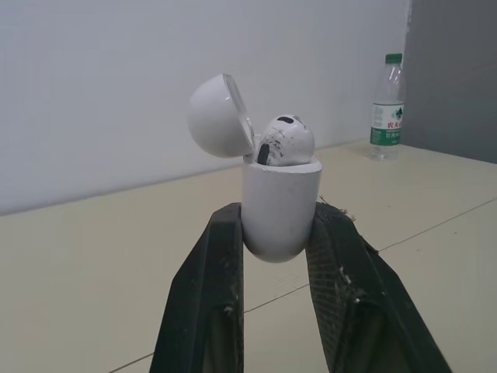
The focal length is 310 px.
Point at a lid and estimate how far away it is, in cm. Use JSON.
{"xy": [220, 126], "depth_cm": 7.0}
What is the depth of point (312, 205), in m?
0.08
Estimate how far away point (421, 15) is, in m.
0.76
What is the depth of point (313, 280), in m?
0.08
